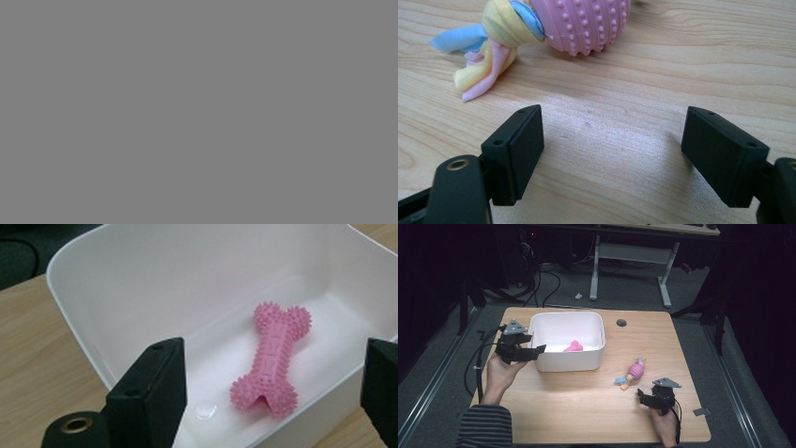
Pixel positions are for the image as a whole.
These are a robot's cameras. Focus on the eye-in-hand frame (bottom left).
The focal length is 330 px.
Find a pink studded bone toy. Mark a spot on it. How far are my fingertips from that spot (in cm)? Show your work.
Where the fingertips would meet: at (271, 365), depth ≈ 11.4 cm
Pink studded bone toy: at (271, 360), depth ≈ 29.1 cm
Forward = object depth − fingertip depth = 29.1 − 11.4 = 17.7 cm
Right of the fingertips ≈ 1.5 cm
Down from the fingertips ≈ 0.8 cm
Straight-line distance = √(forward² + right² + down²) = √(17.7² + 1.5² + 0.8²) = 17.8 cm
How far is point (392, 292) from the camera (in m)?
0.311
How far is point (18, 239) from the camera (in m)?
1.488
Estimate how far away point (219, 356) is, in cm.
33.0
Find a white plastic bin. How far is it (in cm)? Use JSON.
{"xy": [152, 253], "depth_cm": 25.8}
